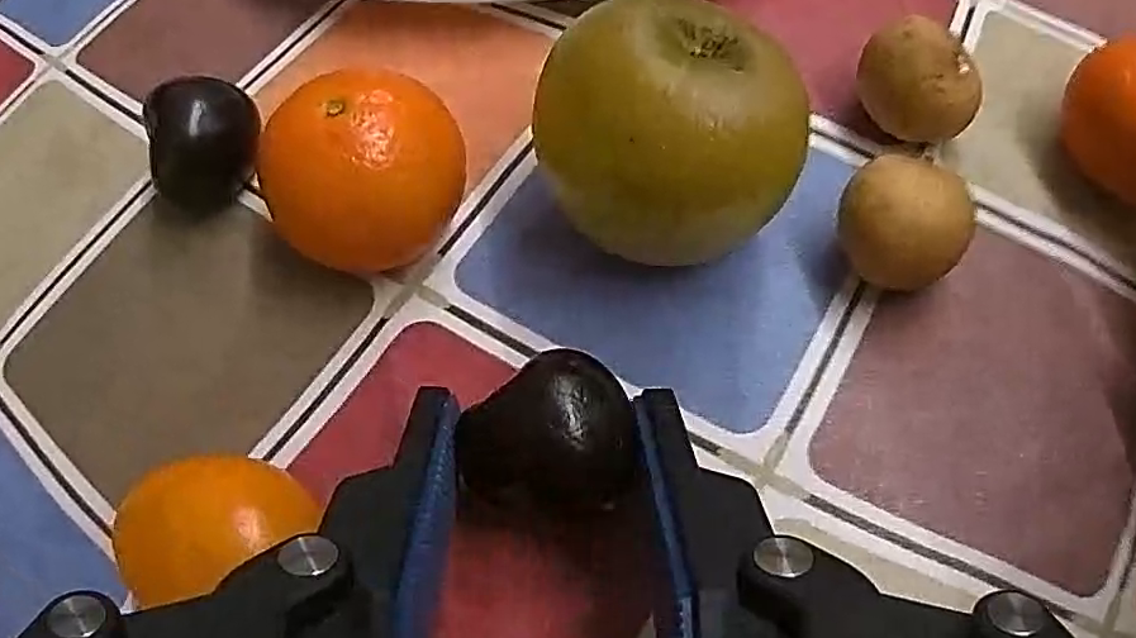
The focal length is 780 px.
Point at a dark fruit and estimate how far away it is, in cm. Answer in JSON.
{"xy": [550, 428], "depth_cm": 10.7}
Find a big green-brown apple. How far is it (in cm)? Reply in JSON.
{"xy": [670, 128], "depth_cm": 11.8}
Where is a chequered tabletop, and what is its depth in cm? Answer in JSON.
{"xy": [971, 419], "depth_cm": 12.5}
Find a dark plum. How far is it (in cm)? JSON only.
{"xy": [201, 141], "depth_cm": 15.2}
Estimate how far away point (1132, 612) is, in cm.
9.8
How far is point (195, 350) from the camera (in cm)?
14.6
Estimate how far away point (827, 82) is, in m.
0.17
